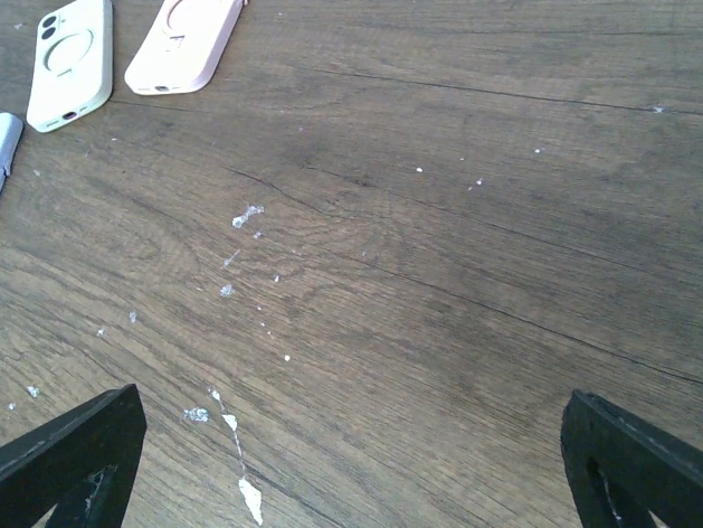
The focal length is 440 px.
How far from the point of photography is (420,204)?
9.05 inches

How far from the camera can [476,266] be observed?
20.7cm

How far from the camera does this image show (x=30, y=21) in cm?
45.5

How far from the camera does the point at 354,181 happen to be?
0.25 m

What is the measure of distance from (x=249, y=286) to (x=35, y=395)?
0.15m

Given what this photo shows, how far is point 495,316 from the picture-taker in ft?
0.64

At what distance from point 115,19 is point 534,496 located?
0.49 metres

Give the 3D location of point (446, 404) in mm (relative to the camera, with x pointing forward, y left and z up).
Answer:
(187, -41, -60)

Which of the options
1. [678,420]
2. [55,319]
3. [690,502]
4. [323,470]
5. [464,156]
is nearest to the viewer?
[690,502]

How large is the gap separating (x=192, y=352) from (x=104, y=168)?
17.6 cm

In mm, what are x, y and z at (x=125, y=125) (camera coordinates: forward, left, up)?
(335, 175, 107)

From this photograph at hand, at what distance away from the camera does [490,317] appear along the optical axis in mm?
196

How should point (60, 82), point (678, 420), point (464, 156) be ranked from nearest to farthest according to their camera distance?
point (678, 420) < point (464, 156) < point (60, 82)

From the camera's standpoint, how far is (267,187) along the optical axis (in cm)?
26.6

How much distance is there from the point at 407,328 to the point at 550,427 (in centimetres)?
7.2

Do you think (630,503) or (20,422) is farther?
(20,422)

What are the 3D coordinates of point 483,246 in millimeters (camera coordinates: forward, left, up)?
(210, -64, 8)

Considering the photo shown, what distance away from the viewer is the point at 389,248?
0.738 feet

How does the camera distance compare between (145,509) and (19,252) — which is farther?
(19,252)

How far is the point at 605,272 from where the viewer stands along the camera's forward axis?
0.620ft

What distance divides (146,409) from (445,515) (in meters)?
0.16

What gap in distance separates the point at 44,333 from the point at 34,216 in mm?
104

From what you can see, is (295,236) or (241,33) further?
(241,33)
